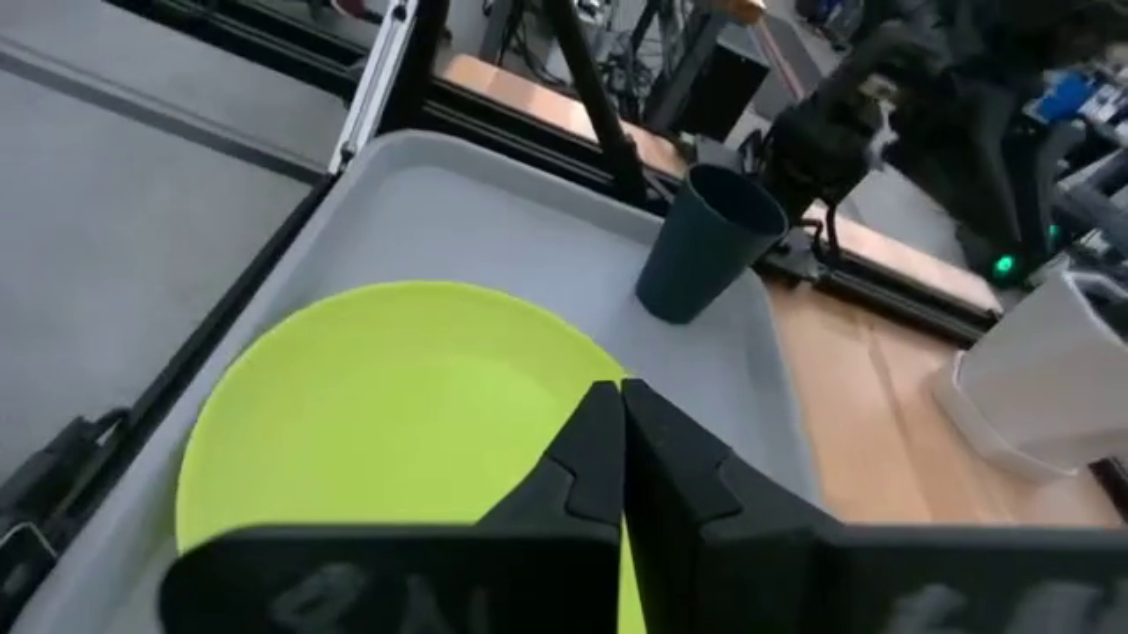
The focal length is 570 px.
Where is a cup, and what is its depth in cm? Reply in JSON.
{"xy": [718, 231], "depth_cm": 37.8}
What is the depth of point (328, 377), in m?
0.291
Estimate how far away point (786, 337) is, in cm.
51.1
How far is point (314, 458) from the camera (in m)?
0.267
